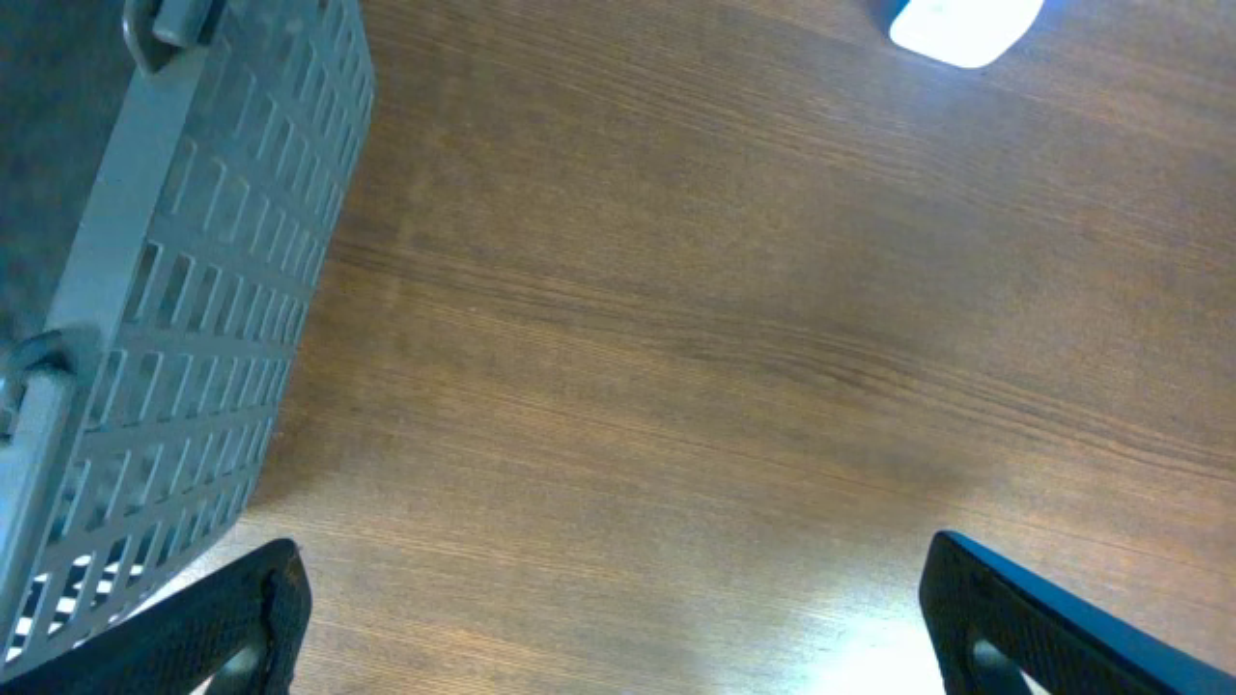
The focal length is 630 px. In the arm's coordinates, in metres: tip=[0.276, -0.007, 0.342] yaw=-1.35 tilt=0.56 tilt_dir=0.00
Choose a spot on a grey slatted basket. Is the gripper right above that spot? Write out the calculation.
Grey slatted basket: at (136, 450)
Where the gripper would land: (549, 438)
Error right in the picture ≈ -0.164 m
Error up in the picture ≈ 0.005 m
Picture right, in the arm's axes = (cos(yaw), sin(yaw)) = (cos(-1.35), sin(-1.35)) = (0.219, -0.976)
Picture up, in the arm's axes = (-sin(yaw), cos(yaw)) = (0.976, 0.219)
Move = error right × picture right + error up × picture up = -0.164 × (0.219, -0.976) + 0.005 × (0.976, 0.219) = (-0.031, 0.161) m
Goal = tip + move = (0.276, -0.007) + (-0.031, 0.161) = (0.245, 0.154) m
Length of the move = √((-0.031)² + 0.161²) = 0.164 m
Lined up (within 0.02 m)? 0.164 ≥ 0.02, so no
